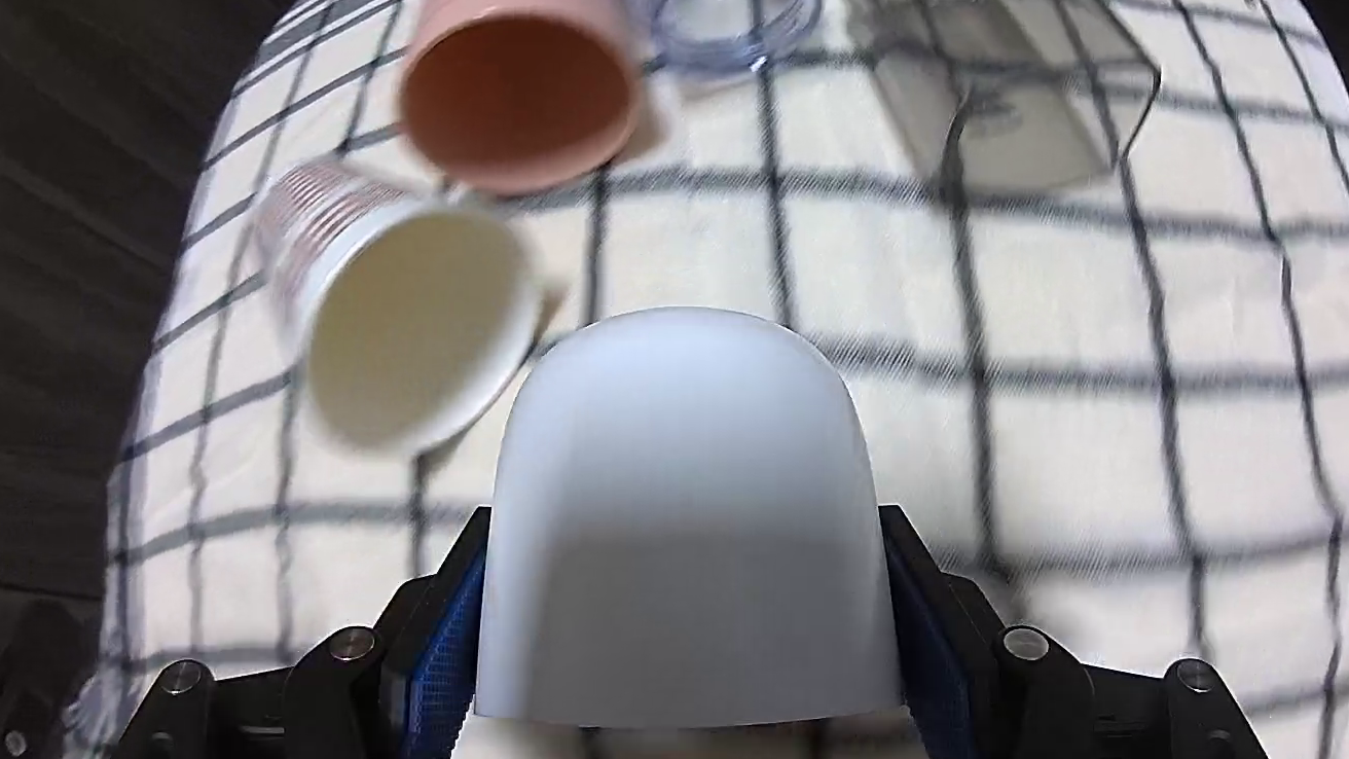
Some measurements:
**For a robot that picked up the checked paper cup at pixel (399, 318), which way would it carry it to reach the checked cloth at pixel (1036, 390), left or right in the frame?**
right

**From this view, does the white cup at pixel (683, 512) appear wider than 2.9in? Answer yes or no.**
no

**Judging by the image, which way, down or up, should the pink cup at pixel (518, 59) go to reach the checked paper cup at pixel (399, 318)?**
down

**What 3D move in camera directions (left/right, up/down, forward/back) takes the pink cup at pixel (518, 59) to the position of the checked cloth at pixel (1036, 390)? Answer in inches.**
5.9in right, then 4.3in down, then 1.5in back

